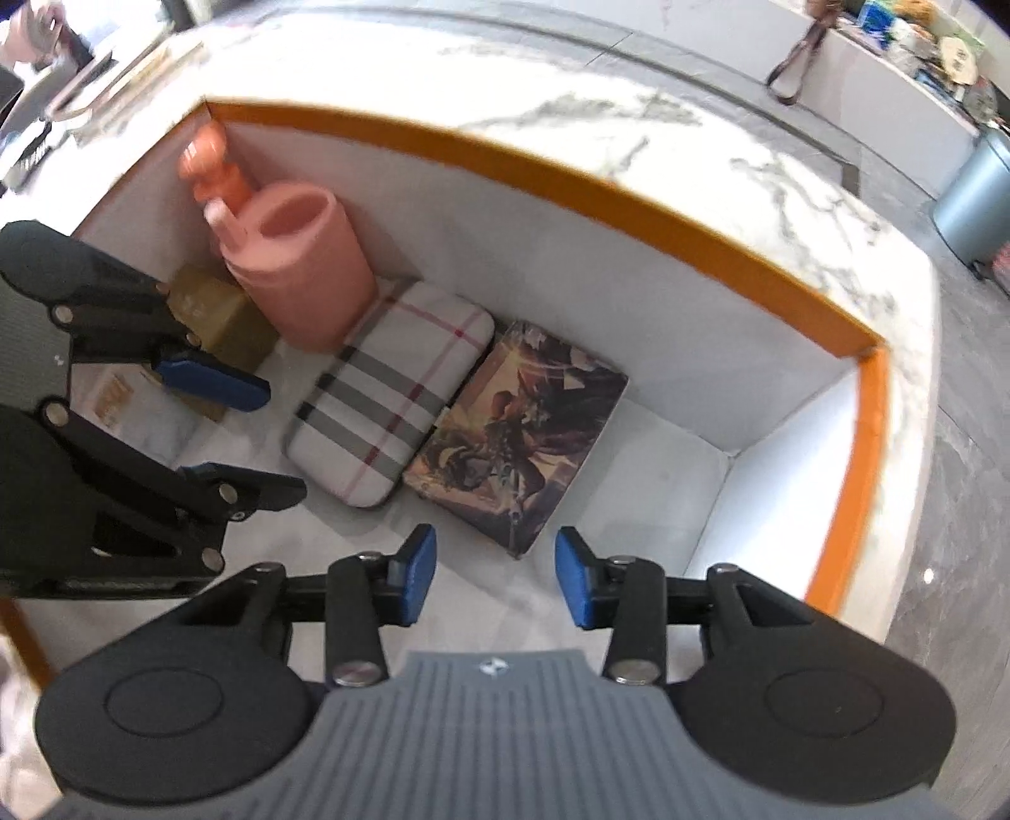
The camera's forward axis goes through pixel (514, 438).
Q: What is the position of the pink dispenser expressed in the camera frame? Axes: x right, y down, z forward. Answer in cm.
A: -8.1, -6.3, 17.6
